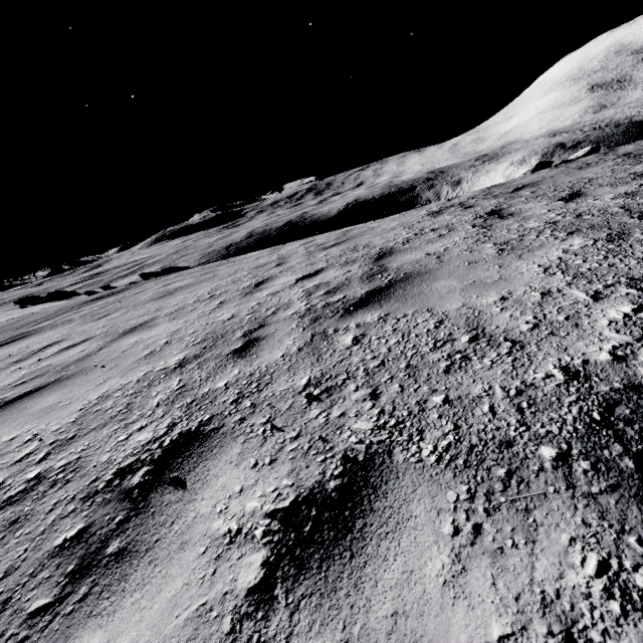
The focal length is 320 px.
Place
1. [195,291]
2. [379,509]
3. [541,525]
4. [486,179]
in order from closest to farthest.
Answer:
[541,525], [379,509], [195,291], [486,179]

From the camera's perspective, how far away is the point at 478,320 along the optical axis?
2244 millimetres

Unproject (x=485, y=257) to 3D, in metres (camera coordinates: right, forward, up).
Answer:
(1.74, 3.41, 0.68)

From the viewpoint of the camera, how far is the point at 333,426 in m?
1.68

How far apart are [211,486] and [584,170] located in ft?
29.3

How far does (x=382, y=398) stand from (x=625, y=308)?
1535mm

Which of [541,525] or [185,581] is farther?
[185,581]

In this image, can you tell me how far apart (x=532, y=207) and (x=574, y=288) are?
3402 millimetres

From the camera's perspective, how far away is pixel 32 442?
251 centimetres

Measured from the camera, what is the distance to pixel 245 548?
1206 millimetres

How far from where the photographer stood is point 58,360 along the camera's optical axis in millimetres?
4707

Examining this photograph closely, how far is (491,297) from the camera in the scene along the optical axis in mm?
2512

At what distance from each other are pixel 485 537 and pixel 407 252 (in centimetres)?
402

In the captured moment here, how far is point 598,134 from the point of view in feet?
214

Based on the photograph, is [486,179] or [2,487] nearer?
[2,487]

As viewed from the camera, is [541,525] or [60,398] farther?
[60,398]

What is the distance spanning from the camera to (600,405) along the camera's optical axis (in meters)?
1.33

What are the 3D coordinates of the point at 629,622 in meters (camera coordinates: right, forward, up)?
(0.73, 0.76, -0.71)

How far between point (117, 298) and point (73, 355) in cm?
546

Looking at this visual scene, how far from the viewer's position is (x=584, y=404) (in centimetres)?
136

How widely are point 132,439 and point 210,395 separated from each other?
21.7 inches

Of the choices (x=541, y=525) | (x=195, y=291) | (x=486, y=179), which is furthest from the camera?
(x=486, y=179)

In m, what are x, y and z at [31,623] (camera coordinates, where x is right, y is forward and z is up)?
(-1.06, 1.18, -1.11)
